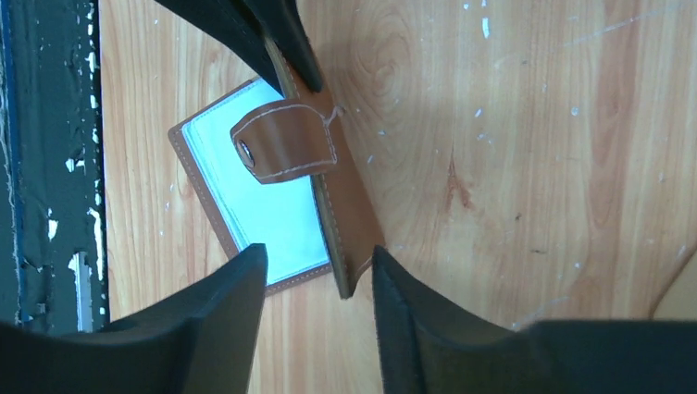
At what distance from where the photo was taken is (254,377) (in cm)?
22.4

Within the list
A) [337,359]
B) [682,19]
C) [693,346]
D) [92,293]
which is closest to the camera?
[693,346]

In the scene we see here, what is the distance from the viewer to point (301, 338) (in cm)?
21.6

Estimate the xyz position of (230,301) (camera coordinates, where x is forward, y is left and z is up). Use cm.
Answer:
(9.7, 2.9, -2.6)

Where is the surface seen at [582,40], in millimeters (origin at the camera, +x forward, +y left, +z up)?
(176, -101, 68)

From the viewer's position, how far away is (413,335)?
0.07 meters

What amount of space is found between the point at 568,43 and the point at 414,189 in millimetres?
92

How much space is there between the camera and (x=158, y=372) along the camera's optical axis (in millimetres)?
58

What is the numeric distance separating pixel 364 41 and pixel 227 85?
3.00 inches

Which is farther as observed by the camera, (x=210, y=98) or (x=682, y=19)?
(x=210, y=98)

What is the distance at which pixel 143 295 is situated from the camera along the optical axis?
0.769ft

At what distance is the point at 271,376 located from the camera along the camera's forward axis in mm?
222

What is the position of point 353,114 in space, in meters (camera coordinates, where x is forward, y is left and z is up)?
(0.199, -0.002, 0.041)

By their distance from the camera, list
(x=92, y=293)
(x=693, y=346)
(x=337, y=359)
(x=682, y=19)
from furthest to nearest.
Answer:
(x=92, y=293) → (x=337, y=359) → (x=682, y=19) → (x=693, y=346)

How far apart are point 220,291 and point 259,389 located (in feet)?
0.52

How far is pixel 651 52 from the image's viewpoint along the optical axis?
0.562ft

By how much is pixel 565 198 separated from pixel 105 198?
9.86 inches

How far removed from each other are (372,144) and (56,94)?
19.7 cm

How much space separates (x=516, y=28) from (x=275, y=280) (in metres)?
0.17

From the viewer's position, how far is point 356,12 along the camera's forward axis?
194 millimetres

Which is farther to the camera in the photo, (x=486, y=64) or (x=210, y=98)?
(x=210, y=98)

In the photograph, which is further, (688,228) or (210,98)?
(210,98)

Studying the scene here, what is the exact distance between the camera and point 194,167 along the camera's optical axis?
208mm
